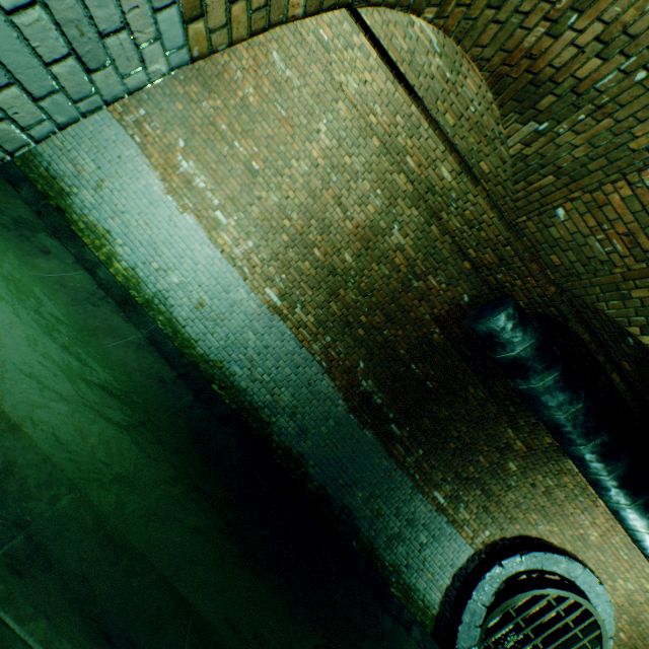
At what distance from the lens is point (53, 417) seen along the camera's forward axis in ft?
9.42

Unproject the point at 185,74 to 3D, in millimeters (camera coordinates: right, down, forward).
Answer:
(-2326, -4171, 5414)

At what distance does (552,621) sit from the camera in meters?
6.19

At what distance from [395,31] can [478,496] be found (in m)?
7.42

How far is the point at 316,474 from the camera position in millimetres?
5859

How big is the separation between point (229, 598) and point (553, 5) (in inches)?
201

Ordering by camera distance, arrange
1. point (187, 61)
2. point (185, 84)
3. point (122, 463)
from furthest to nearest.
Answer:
point (185, 84), point (122, 463), point (187, 61)

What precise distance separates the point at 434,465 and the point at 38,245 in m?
7.52

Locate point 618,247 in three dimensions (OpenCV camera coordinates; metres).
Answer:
(2.74, -0.71, 3.03)

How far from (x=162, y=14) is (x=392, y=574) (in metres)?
7.78

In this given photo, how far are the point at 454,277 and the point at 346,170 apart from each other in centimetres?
238

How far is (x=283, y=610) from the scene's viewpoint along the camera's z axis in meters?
3.82

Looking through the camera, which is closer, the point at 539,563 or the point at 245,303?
the point at 245,303

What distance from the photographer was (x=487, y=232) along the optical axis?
3.98 m

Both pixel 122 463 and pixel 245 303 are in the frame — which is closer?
pixel 122 463

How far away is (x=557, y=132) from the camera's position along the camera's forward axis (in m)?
2.61

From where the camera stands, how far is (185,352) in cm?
550

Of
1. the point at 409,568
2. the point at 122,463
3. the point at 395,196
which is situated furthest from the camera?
the point at 409,568

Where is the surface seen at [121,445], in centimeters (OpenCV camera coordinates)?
(-215, 128, 344)

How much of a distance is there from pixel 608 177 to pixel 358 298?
3705 millimetres

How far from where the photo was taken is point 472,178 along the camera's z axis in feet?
12.1

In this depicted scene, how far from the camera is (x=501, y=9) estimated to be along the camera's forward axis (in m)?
1.80
